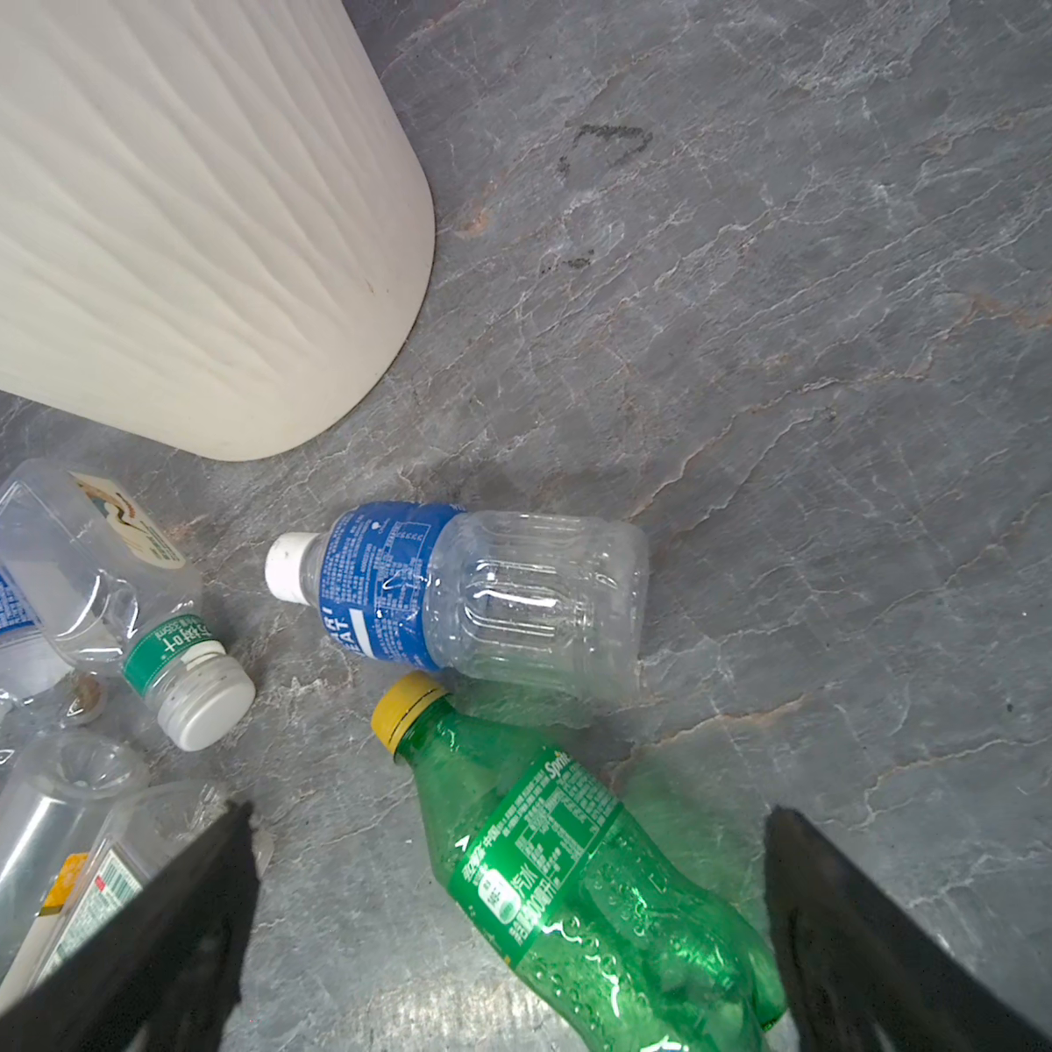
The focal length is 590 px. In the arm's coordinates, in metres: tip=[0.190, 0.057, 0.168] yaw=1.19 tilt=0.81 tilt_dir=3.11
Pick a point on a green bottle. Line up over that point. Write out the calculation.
Green bottle: at (648, 962)
Spot straight below the gripper: (635, 748)
Offset right in the picture ~ 0.007 m
Offset up in the picture ~ -0.052 m
Picture right, in the arm's axes = (cos(yaw), sin(yaw)) = (cos(1.19), sin(1.19)) = (0.372, 0.928)
Picture up, in the arm's axes = (-sin(yaw), cos(yaw)) = (-0.928, 0.372)
Move = offset right * picture right + offset up * picture up = 0.007 * (0.372, 0.928) + (-0.052) * (-0.928, 0.372) = (0.051, -0.013) m
Target = tip + move = (0.190, 0.057) + (0.051, -0.013) = (0.241, 0.044) m
Length of the move = sqrt(0.051**2 + (-0.013)**2) = 0.053 m
Lined up before the move (within 0.02 m)? 0.053 >= 0.02, so no
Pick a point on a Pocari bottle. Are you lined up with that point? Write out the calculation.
Pocari bottle: at (437, 586)
Spot straight below the gripper: (635, 748)
Offset right in the picture ~ -0.059 m
Offset up in the picture ~ 0.057 m
Picture right, in the arm's axes = (cos(yaw), sin(yaw)) = (cos(1.19), sin(1.19)) = (0.372, 0.928)
Picture up, in the arm's axes = (-sin(yaw), cos(yaw)) = (-0.928, 0.372)
Move = offset right * picture right + offset up * picture up = -0.059 * (0.372, 0.928) + 0.057 * (-0.928, 0.372) = (-0.075, -0.034) m
Target = tip + move = (0.190, 0.057) + (-0.075, -0.034) = (0.115, 0.023) m
Length of the move = sqrt((-0.075)**2 + (-0.034)**2) = 0.082 m
Lined up (within 0.02 m)? 0.082 >= 0.02, so no
